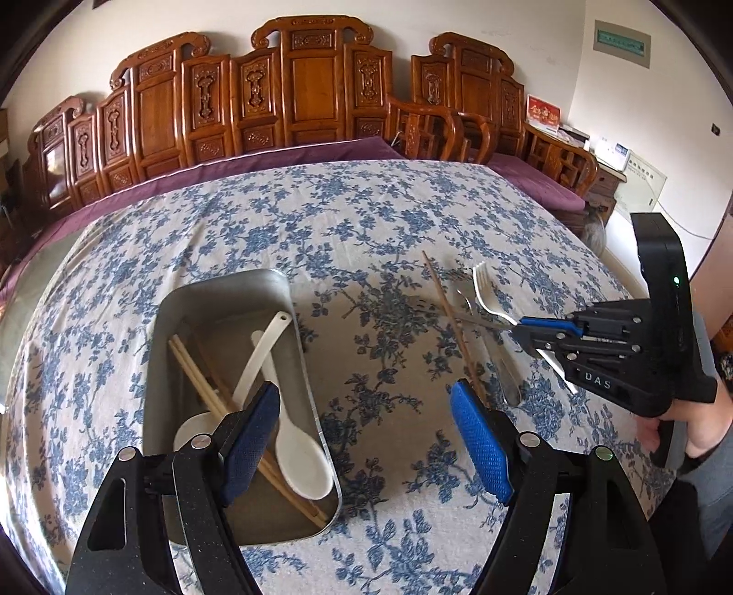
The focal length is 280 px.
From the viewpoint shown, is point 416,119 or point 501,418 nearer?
point 501,418

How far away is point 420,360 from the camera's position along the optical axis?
244 millimetres

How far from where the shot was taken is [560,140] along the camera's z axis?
0.98 metres

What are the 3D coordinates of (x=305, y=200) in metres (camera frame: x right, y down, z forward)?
(-0.100, -0.183, 0.430)

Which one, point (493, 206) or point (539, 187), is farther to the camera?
point (539, 187)

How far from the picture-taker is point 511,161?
1085 mm

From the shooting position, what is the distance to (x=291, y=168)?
534 millimetres

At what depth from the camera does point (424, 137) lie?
805 millimetres

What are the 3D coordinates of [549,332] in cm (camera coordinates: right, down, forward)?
(14.3, 1.6, 18.6)

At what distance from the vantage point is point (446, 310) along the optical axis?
0.935ft

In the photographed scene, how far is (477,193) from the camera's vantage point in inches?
19.98

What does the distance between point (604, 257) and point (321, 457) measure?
79.16 inches

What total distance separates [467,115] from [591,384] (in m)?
0.90

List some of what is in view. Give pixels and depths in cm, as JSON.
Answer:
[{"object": "blue floral cloth", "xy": [344, 228], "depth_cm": 37.6}, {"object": "purple cushion", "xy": [536, 179], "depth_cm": 93.1}, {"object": "loose chopstick", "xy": [462, 345], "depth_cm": 25.5}, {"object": "grey metal tray", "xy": [286, 359], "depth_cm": 23.4}]

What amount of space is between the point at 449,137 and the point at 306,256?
0.62 m

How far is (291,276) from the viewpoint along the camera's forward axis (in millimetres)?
306

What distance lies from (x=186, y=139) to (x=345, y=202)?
39.25 inches

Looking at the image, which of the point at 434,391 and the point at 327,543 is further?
the point at 434,391
